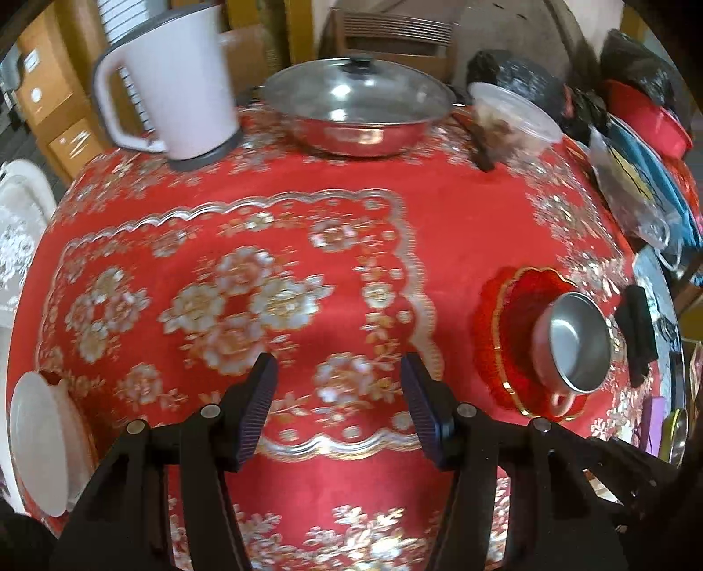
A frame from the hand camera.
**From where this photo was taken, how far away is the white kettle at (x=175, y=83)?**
Around 216 mm.

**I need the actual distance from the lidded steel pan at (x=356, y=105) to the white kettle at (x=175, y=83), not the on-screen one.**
~284 mm

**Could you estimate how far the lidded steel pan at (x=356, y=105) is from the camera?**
The lidded steel pan at (x=356, y=105) sits about 375 mm away.

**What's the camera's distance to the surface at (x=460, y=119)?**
Its depth is about 402 mm.

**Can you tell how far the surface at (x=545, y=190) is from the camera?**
Depth: 322 mm.

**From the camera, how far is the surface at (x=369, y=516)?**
163 mm from the camera.

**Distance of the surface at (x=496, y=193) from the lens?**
Close to 313 mm.

